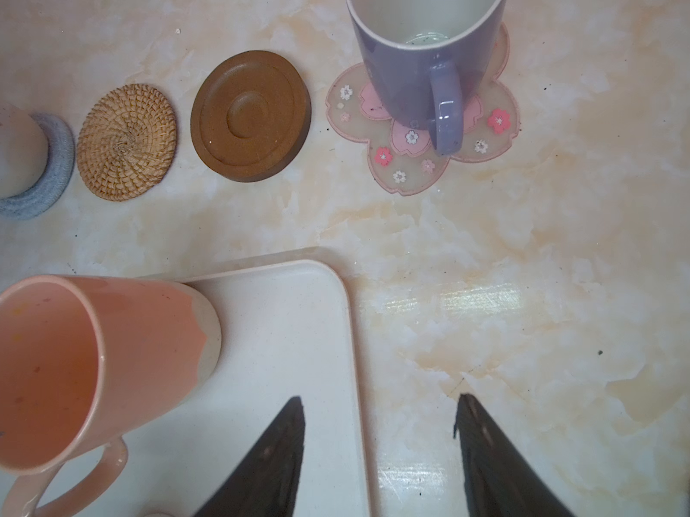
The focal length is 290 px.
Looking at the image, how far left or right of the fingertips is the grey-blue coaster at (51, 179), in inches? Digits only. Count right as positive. -12.6
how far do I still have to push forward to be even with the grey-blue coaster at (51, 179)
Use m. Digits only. 0.216
